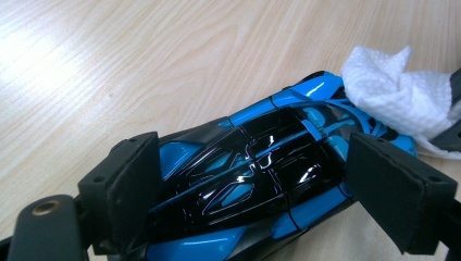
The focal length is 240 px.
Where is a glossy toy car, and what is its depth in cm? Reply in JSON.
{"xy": [253, 165], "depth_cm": 9.5}
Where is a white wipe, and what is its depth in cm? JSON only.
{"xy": [406, 98], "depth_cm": 9.8}
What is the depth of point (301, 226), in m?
0.093
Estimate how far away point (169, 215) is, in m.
0.081
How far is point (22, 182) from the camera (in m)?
0.128
